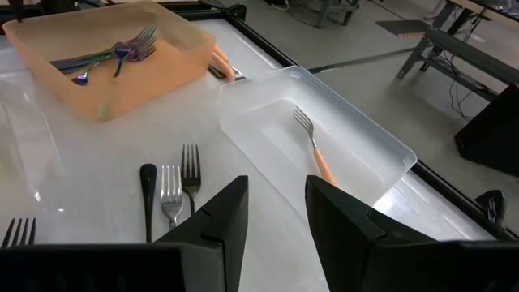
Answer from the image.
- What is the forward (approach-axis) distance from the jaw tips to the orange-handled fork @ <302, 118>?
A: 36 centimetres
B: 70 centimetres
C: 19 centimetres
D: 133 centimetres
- A
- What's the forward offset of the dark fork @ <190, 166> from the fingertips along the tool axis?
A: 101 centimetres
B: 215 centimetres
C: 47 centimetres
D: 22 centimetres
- D
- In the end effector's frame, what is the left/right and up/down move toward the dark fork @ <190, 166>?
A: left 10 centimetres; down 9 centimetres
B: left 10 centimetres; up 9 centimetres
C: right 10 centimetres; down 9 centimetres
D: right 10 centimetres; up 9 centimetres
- A
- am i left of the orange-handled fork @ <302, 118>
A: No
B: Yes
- B
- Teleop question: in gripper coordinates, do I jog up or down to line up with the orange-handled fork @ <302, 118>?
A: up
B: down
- B
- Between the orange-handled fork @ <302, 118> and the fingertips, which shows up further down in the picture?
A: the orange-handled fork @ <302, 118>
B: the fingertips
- B
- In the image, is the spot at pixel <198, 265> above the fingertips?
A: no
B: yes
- A
